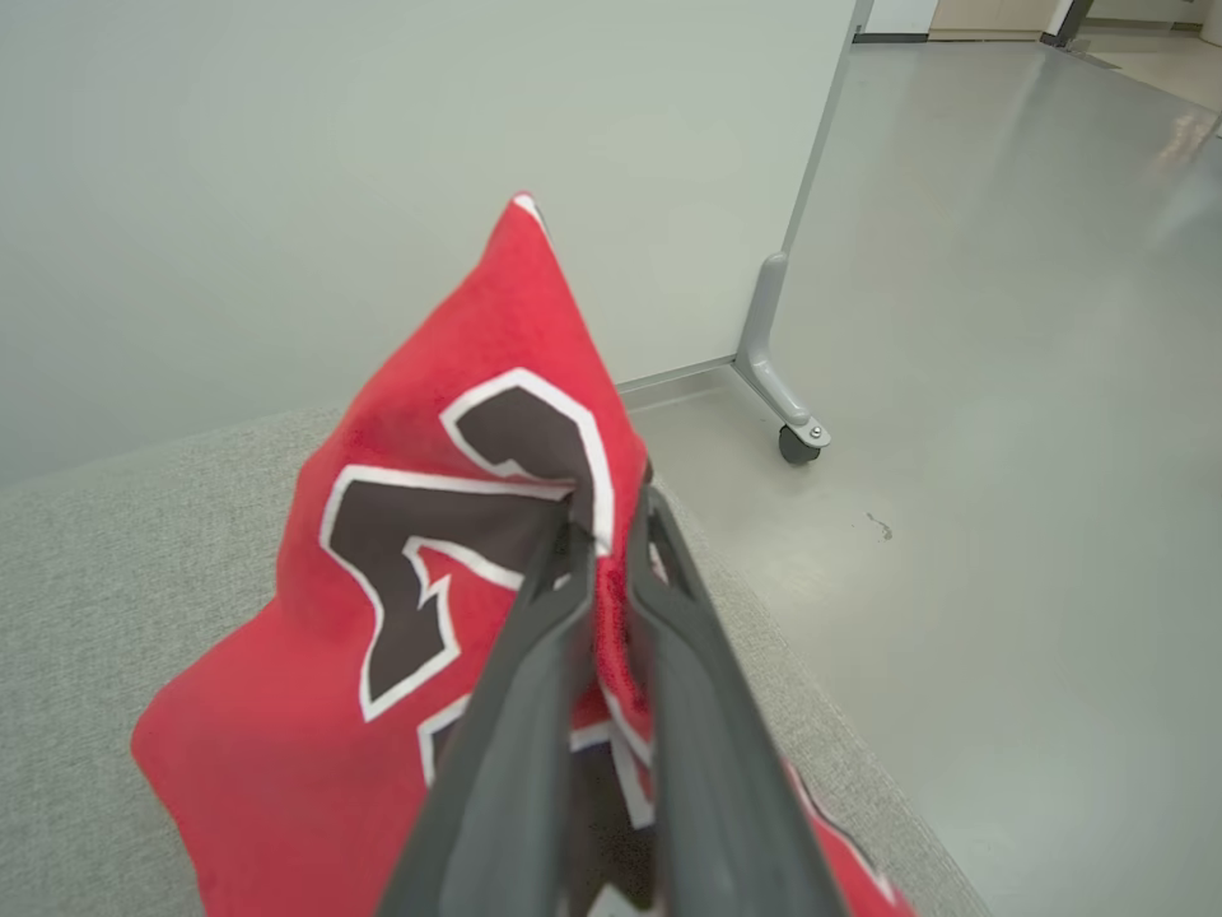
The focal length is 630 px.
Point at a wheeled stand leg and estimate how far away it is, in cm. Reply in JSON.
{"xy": [805, 437], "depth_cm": 90.6}
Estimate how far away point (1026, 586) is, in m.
0.807
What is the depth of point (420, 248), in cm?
63.3
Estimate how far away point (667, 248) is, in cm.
78.8
